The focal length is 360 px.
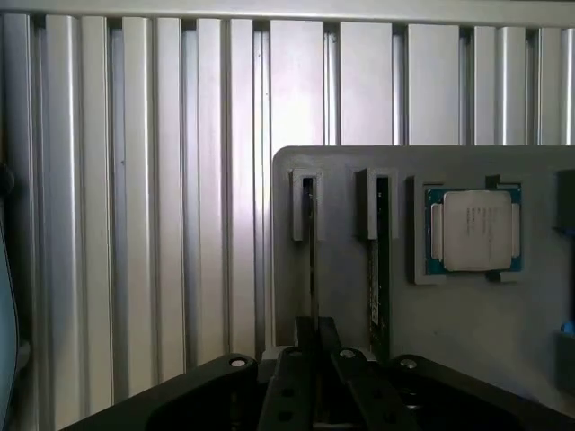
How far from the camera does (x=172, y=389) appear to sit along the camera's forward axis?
0.086m

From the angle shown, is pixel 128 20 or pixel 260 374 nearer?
pixel 260 374

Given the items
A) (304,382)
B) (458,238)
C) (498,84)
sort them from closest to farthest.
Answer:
(304,382) → (458,238) → (498,84)

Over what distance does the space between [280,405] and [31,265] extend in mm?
174

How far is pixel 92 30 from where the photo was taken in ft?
0.623

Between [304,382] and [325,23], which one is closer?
[304,382]

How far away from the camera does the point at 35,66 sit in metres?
0.190

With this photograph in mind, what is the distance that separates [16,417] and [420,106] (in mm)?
278

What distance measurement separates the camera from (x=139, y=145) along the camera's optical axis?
7.56 inches

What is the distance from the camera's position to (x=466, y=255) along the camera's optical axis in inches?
7.04

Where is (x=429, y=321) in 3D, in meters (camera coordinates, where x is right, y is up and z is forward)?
(0.078, -0.055, 0.191)

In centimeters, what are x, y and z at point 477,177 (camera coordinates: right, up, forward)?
(10.4, 2.3, 19.2)

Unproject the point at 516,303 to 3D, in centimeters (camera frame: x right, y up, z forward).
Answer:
(12.7, -4.7, 19.4)

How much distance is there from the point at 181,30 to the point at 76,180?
101mm

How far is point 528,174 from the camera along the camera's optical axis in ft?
0.635

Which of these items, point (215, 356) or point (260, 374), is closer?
point (260, 374)

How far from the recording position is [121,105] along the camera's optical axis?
0.193 m

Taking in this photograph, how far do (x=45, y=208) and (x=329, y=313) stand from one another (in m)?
0.163

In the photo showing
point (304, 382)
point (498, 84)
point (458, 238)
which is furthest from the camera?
point (498, 84)

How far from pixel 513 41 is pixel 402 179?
0.353ft

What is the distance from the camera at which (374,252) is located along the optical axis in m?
0.185

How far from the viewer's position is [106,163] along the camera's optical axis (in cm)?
19.1

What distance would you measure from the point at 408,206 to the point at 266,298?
91mm
